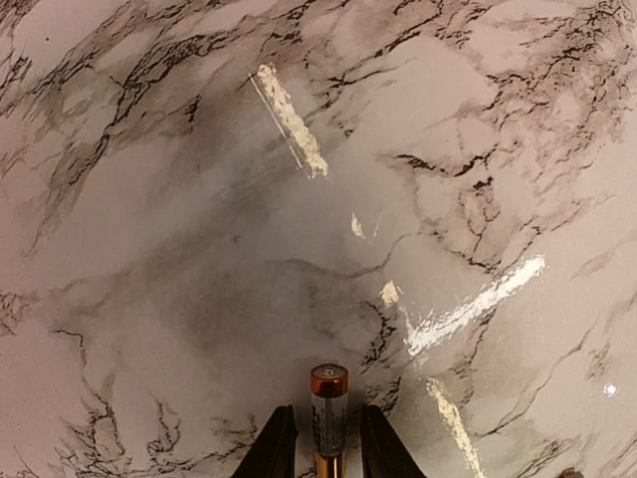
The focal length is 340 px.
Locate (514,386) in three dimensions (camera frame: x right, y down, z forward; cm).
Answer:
(6.5, 4.8, 9.6)

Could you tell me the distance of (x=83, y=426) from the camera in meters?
0.096

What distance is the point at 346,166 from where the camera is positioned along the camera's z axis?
0.087 metres

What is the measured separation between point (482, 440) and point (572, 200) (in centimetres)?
8.9

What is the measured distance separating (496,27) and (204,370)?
14.2 cm

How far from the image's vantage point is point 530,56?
0.274ft

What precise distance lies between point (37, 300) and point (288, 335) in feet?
0.308

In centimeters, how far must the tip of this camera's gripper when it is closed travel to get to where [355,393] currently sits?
1.2

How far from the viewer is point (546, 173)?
0.088 meters

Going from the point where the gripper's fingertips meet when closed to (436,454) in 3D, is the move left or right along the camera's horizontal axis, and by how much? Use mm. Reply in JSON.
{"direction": "right", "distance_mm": 38}

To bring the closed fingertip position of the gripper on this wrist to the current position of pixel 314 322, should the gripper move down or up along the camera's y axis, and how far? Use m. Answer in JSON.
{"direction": "up", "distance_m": 0.032}

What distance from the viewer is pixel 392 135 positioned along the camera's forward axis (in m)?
0.086

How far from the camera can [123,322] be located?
3.58 inches

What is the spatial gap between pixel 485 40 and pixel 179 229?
10.8 centimetres

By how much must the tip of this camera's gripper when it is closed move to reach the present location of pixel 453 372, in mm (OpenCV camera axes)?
(39, -14, 1)

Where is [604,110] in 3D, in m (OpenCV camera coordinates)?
(0.101, -0.049, 0.085)

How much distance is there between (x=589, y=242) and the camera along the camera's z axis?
0.297 feet

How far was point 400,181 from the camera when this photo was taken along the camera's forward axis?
0.288 feet

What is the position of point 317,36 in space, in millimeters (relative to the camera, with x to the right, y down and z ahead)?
(-2, -59, 83)

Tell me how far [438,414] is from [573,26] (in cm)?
14.7

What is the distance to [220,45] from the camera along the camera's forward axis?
82 millimetres

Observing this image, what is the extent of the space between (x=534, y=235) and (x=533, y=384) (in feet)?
0.175
